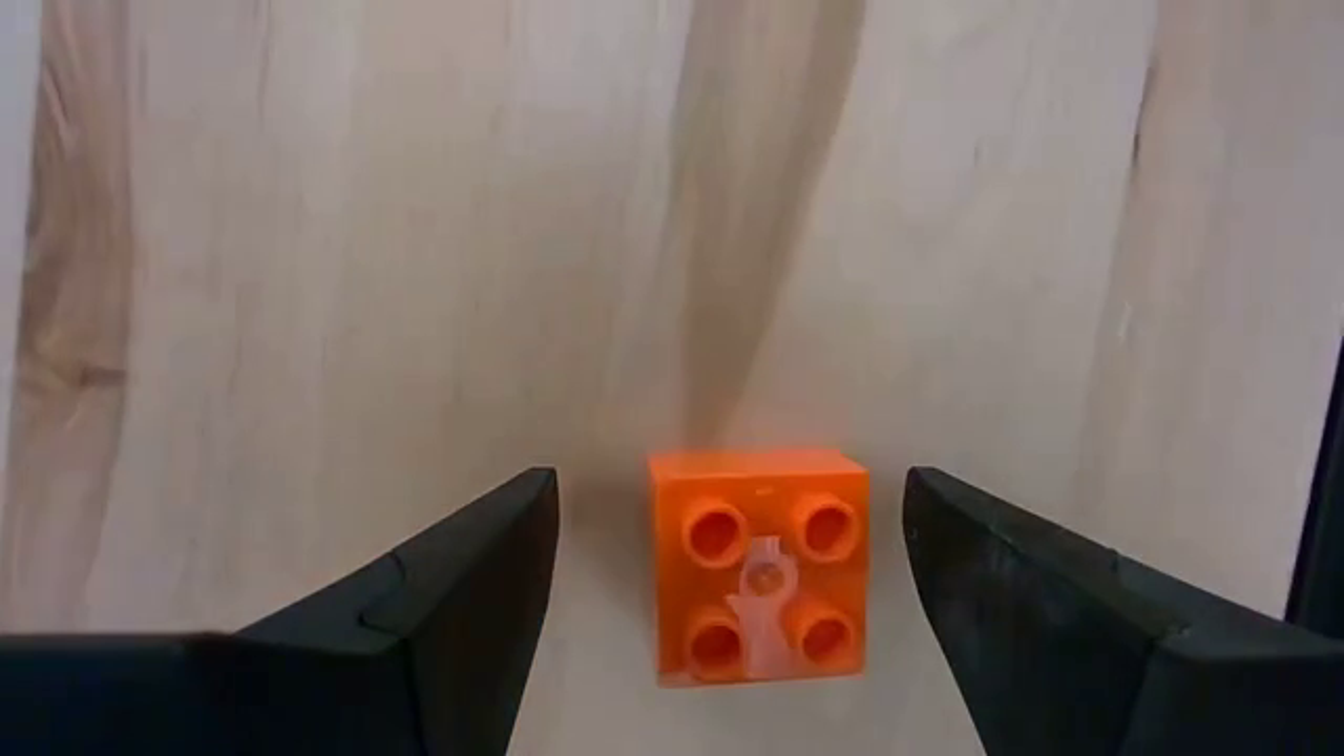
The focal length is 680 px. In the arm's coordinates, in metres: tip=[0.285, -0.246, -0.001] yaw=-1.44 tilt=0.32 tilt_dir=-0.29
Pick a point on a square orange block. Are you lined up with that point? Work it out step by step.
Square orange block: at (759, 565)
Spot straight below the gripper: (739, 502)
Error right in the picture ≈ 0.001 m
Error up in the picture ≈ -0.007 m
Picture right, in the arm's axes = (cos(yaw), sin(yaw)) = (cos(-1.44), sin(-1.44)) = (0.130, -0.991)
Picture up, in the arm's axes = (-sin(yaw), cos(yaw)) = (0.991, 0.130)
Move = error right × picture right + error up × picture up = 0.001 × (0.130, -0.991) + (-0.007) × (0.991, 0.130) = (-0.007, -0.002) m
Target = tip + move = (0.285, -0.246) + (-0.007, -0.002) = (0.278, -0.248) m
Distance to move = √((-0.007)² + (-0.002)²) = 0.007 m
Lined up (within 0.02 m)? 0.007 < 0.02, so yes
